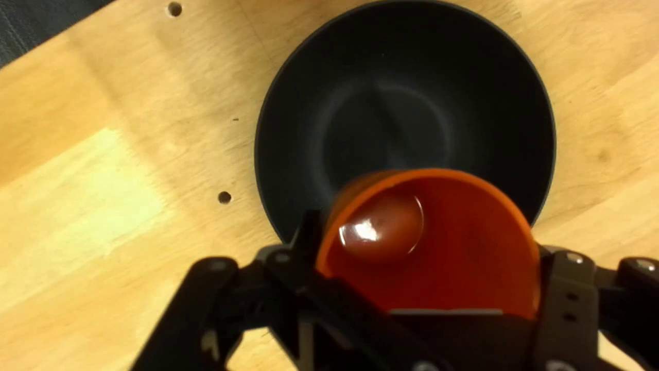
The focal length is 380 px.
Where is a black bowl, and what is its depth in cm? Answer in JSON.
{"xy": [405, 90], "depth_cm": 26.9}
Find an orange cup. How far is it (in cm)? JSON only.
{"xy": [429, 245], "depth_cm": 20.3}
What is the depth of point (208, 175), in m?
0.277
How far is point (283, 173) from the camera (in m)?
0.241
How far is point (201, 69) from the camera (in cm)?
26.5
